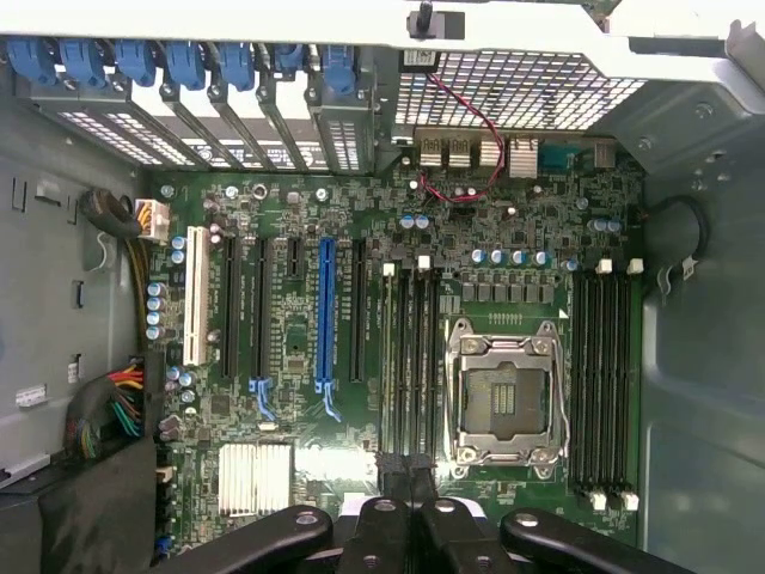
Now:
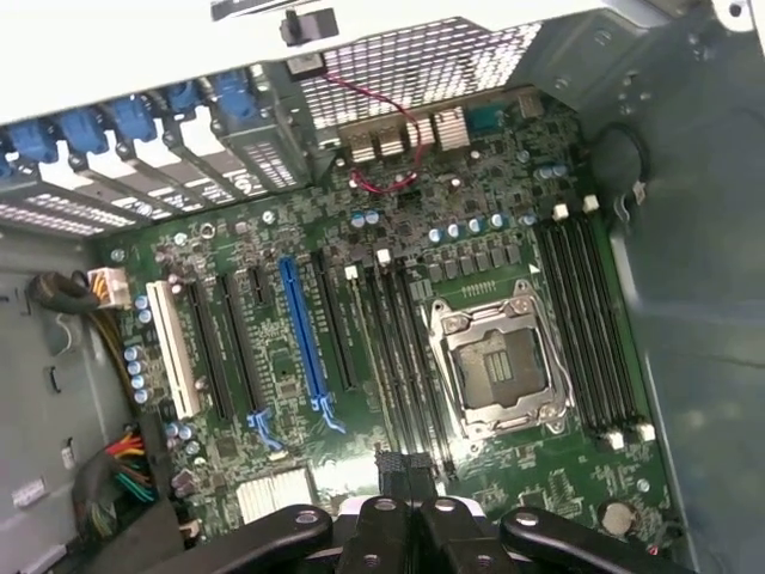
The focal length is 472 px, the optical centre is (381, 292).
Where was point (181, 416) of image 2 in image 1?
[186, 362]
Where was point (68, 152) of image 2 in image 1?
[162, 80]
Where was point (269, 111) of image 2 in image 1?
[365, 94]
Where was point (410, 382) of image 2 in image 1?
[415, 390]
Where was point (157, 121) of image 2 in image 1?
[256, 74]
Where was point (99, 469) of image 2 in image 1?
[99, 392]
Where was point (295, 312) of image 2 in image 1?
[323, 293]
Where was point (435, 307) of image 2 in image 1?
[458, 325]
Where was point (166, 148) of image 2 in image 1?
[256, 102]
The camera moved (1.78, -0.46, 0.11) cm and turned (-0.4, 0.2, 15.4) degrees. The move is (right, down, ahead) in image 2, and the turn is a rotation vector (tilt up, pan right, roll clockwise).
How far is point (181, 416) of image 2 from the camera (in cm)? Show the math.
In image 1: (186, 362)
Lens distortion: small
Corrected for the turn = (186, 362) rotated by (0.4, -0.2, -15.4) degrees = (210, 408)
Parallax in x = 210 − 181 = 29 px
Pixels from centre = 210 − 381 = -171 px
Depth = (focal length × move right − pixels from centre × move ahead) ÷ parallax = (472 × 1.78 − (-171) × 0.11) ÷ 29 = (840.16 − (-18.81)) ÷ 29 = 858.97 ÷ 29 = 29.6 cm
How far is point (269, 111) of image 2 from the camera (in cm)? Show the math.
In image 1: (365, 94)
Lens distortion: small
Corrected for the turn = (365, 94) rotated by (0.4, -0.2, -15.4) degrees = (311, 102)
Parallax in x = 311 − 269 = 42 px
Pixels from centre = 311 − 381 = -70 px
Depth = (focal length × move right − pixels from centre × move ahead) ÷ parallax = (472 × 1.78 − (-70) × 0.11) ÷ 42 = (840.16 − (-7.7)) ÷ 42 = 847.86 ÷ 42 = 20.2 cm
